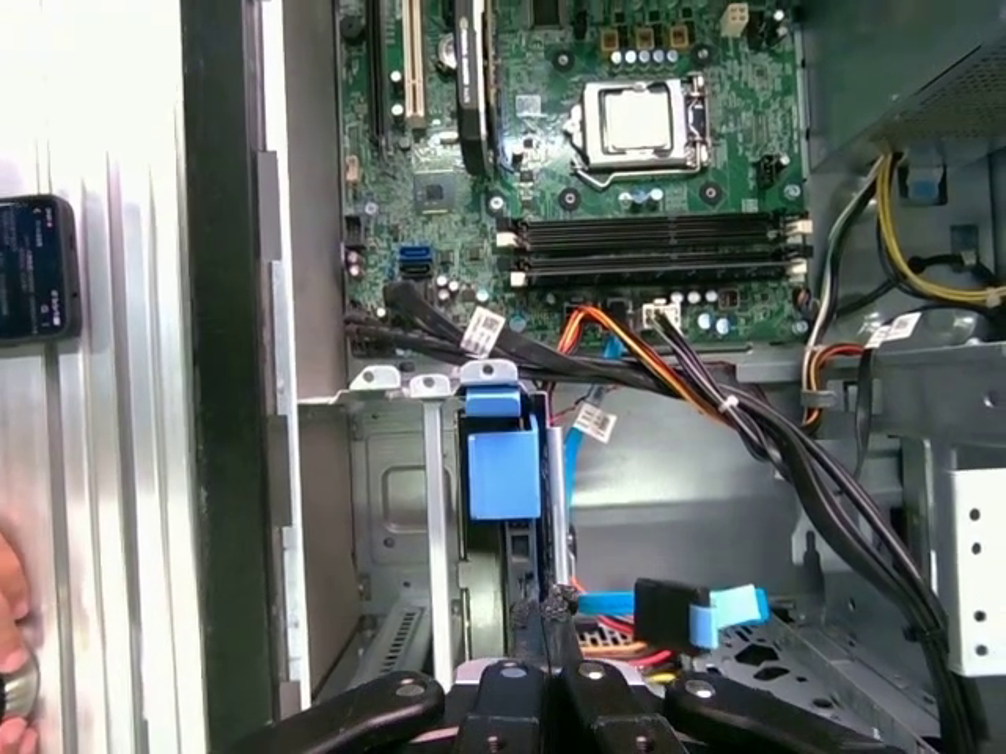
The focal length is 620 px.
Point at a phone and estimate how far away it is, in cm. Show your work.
Location: (32, 267)
Opposite edges: (41, 195), (41, 340)
Apparent size = 340 − 195 = 145 px
Actual size ≈ 7.8 cm
Depth = focal length × actual size ÷ apparent size = 620 × 7.8 ÷ 145 = 33.4 cm
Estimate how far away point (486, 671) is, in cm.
11.7
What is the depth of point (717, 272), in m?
0.309
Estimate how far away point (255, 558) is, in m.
0.170
